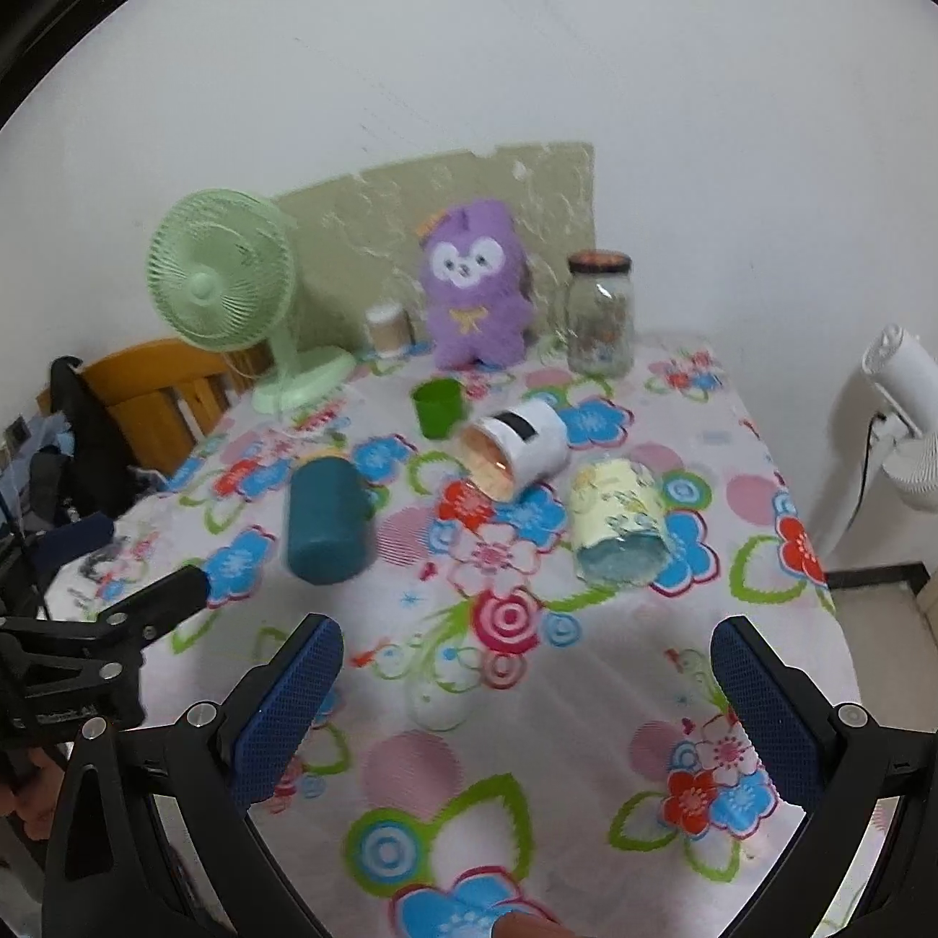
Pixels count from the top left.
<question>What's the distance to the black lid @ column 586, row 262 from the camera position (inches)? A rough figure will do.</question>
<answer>About 17 in.</answer>
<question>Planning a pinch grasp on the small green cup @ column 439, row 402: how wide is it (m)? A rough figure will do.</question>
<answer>About 0.05 m.</answer>
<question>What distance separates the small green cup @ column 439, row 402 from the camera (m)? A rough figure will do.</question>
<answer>About 0.42 m.</answer>
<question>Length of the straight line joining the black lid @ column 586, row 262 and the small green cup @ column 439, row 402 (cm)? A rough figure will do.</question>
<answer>About 22 cm.</answer>
